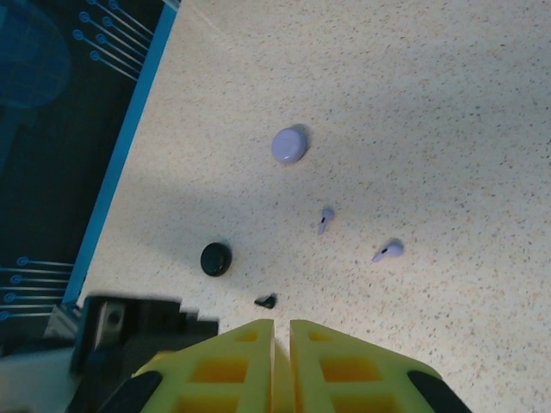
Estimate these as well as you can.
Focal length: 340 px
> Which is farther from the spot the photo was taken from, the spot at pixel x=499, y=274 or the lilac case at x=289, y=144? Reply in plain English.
As for the spot at pixel x=499, y=274 and the lilac case at x=289, y=144, the farther away is the lilac case at x=289, y=144.
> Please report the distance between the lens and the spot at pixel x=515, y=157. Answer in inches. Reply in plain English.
Seen from the camera, the spot at pixel x=515, y=157 lies at a depth of 12.6 in.
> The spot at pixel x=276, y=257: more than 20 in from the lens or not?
no
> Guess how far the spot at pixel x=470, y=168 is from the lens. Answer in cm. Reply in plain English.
Relative to the camera, the spot at pixel x=470, y=168 sits at a depth of 34.0 cm.
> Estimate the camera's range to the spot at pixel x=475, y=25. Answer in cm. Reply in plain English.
The z-distance from the camera to the spot at pixel x=475, y=25 is 36.7 cm.
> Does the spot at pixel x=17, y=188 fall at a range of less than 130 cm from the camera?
yes
